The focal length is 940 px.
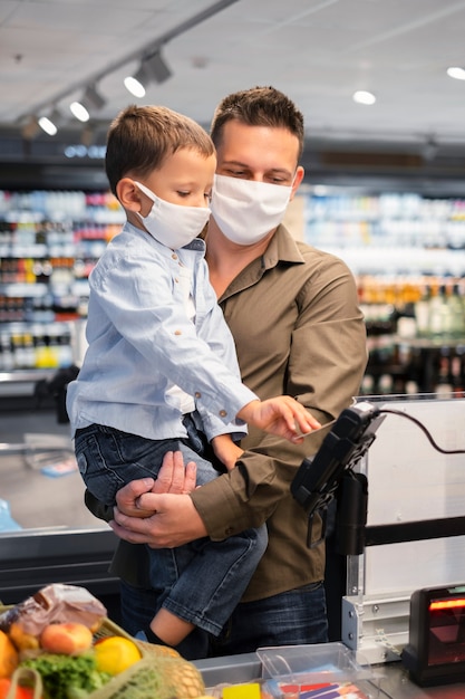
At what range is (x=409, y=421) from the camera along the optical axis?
1.66m

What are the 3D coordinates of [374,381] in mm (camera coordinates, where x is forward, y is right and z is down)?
(10211, 1543, 346)

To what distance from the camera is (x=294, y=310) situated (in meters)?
1.83

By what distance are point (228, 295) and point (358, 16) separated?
473 centimetres

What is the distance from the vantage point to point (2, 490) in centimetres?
468

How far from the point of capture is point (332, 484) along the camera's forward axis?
4.50 ft

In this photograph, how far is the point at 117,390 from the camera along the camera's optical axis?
5.37 ft

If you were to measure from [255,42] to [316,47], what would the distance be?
1.52 feet

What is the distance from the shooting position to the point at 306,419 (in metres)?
1.41

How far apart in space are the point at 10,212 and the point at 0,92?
106 inches

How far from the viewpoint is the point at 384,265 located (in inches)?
493

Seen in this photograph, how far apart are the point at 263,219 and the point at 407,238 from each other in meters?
11.2

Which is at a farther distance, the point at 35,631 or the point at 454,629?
the point at 454,629

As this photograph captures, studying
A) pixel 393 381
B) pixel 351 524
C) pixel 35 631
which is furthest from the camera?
pixel 393 381

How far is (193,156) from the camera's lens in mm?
1633

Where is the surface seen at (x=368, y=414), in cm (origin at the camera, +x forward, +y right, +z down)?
(130, 19, 9)

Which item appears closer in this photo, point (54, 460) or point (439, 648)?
point (439, 648)

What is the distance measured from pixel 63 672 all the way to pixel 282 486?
0.60 m

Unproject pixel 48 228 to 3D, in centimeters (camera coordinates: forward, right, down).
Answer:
(1169, -229, -151)

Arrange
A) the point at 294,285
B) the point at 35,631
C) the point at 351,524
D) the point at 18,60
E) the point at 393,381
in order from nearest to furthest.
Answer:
the point at 35,631 → the point at 351,524 → the point at 294,285 → the point at 18,60 → the point at 393,381

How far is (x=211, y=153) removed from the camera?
1.67m

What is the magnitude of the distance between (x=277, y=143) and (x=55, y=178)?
394 inches

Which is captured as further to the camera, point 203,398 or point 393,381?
point 393,381
